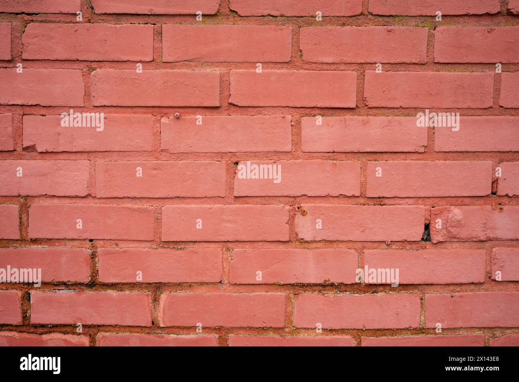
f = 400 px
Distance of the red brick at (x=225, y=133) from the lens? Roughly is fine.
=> 64 cm.
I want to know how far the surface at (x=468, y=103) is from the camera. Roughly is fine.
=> 64 cm.
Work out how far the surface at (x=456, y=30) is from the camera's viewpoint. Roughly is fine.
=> 64 cm.
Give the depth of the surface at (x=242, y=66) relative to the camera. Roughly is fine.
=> 64 cm.
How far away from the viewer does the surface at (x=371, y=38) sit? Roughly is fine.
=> 64 cm.
